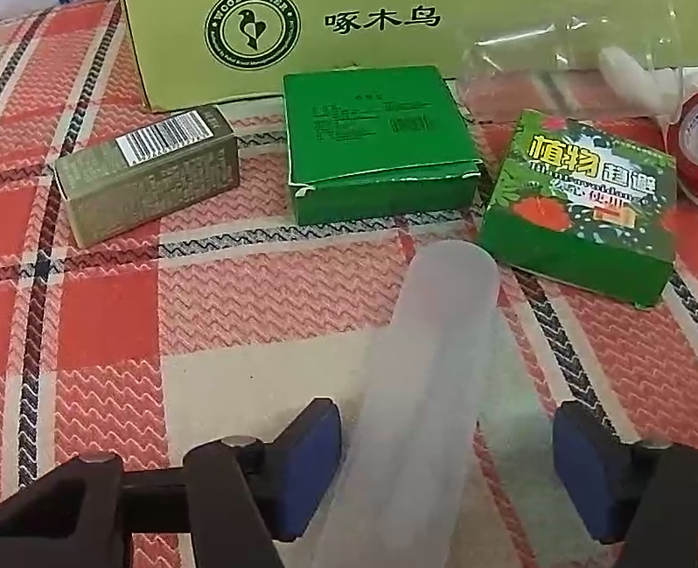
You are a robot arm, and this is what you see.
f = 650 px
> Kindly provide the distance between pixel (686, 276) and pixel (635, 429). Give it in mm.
65
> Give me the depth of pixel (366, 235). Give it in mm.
207
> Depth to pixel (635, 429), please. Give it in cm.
16.0
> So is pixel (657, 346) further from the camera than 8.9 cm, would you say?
Yep.
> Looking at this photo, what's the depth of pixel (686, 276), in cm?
19.5
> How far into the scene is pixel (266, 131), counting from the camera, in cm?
24.2
